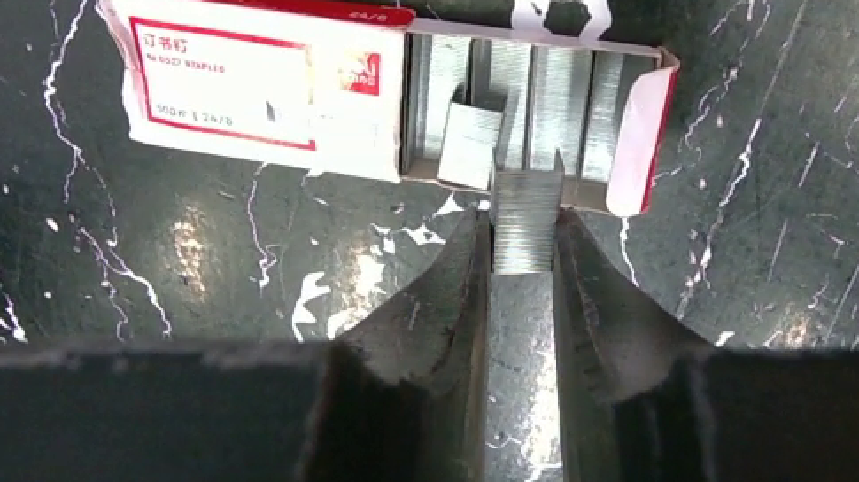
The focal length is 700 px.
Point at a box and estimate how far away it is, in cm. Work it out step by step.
Pixel: (309, 84)
Endpoints: (122, 55), (661, 133)
Span in pixels = sqrt((661 - 122)^2 + (133 - 55)^2) = 545 px
Real span: about 12.1 cm
Depth = focal length * real span / span in pixels = 700 * 12.1 / 545 = 15.5 cm
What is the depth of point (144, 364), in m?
0.034
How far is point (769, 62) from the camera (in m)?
0.152
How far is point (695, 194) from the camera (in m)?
0.170
